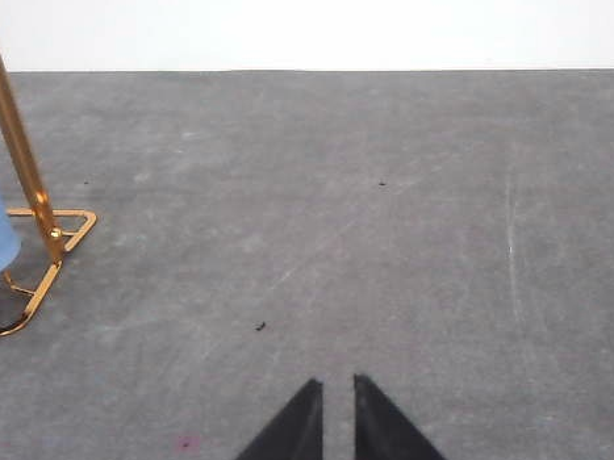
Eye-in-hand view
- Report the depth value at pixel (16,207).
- 17.1 inches
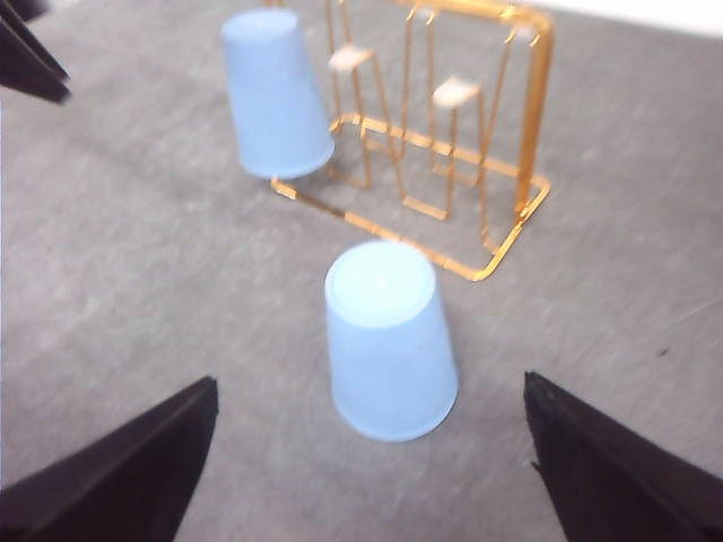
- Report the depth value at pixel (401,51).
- 24.3 inches
